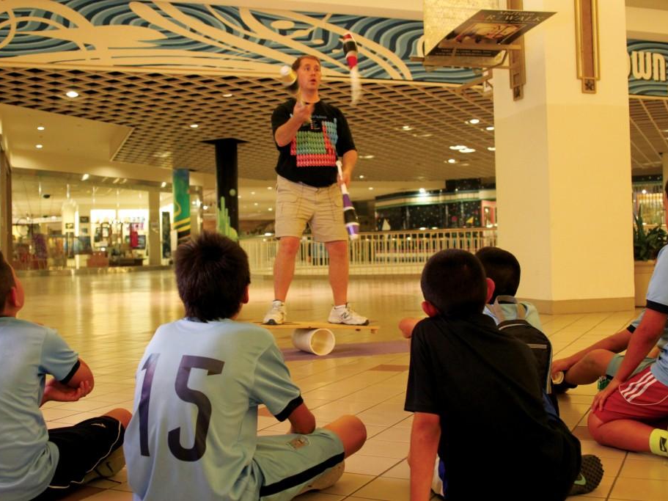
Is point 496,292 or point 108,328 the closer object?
point 496,292

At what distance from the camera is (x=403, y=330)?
2294 mm

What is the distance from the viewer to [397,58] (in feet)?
34.0

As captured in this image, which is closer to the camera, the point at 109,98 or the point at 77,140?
the point at 109,98

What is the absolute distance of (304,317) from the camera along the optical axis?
704cm

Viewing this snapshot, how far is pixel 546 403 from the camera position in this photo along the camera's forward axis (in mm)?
1902

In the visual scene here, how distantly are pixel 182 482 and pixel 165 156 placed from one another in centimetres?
1751

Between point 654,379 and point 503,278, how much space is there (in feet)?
1.91

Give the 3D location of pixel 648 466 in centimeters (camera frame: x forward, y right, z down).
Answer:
(217, 96, 66)

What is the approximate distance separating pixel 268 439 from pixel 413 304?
700cm

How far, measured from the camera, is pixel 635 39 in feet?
37.5

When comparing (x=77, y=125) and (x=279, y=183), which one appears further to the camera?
(x=77, y=125)

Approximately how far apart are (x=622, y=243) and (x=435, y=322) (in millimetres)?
5537

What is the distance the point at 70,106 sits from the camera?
1174cm

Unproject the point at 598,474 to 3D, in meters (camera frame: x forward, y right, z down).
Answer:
(1.96, 0.73, 0.62)

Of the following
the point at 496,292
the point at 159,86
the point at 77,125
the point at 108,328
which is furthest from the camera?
the point at 77,125

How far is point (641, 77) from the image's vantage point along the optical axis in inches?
463

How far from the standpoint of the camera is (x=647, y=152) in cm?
2041

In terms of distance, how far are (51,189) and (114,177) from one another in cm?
206

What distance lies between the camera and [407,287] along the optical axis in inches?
508

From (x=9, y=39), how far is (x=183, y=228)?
12500 millimetres

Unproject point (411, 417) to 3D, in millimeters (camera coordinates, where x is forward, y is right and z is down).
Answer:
(2825, 312, 671)

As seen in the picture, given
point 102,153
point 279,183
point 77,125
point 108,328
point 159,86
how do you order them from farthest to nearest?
point 102,153
point 77,125
point 159,86
point 108,328
point 279,183
